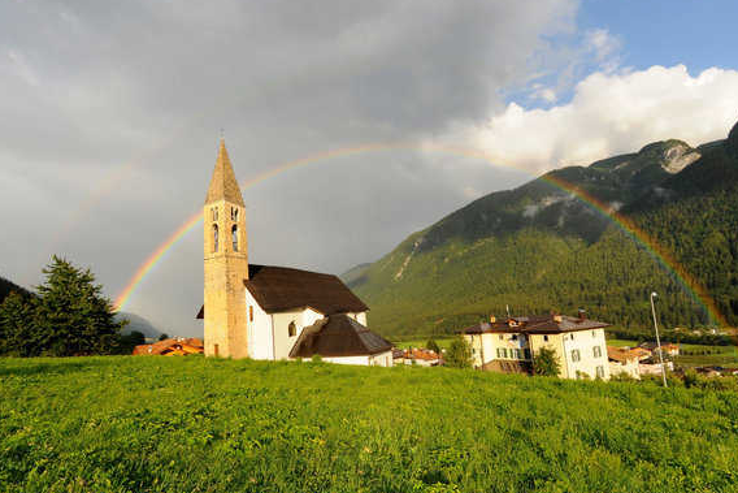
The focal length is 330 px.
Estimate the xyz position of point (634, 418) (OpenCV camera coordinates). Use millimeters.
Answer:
(6037, 3911, 7366)

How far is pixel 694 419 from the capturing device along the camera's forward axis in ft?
23.4

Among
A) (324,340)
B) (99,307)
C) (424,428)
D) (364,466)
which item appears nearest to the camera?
(364,466)

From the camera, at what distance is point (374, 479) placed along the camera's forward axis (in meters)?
4.23

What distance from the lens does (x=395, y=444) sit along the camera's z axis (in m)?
5.58

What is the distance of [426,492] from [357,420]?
348 centimetres

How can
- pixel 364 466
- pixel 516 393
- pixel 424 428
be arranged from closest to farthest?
pixel 364 466, pixel 424 428, pixel 516 393

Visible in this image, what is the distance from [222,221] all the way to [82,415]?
81.5ft

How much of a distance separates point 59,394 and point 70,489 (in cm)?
896

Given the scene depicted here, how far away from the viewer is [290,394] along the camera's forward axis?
10.5 metres

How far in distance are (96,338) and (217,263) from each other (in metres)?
17.6

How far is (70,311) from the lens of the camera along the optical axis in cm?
3441

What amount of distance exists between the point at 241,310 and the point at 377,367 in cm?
1680

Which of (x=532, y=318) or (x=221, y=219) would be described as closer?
(x=221, y=219)

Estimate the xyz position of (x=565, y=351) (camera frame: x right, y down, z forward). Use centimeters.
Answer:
(2715, 1461, 4507)

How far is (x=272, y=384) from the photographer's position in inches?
499

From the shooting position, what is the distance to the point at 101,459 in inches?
183

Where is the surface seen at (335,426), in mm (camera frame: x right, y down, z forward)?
(-678, 3729, 6839)

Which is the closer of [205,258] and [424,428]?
[424,428]

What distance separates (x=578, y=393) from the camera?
10304mm

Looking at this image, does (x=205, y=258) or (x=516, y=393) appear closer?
(x=516, y=393)

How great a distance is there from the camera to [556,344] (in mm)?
45669

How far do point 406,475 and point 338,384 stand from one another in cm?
910
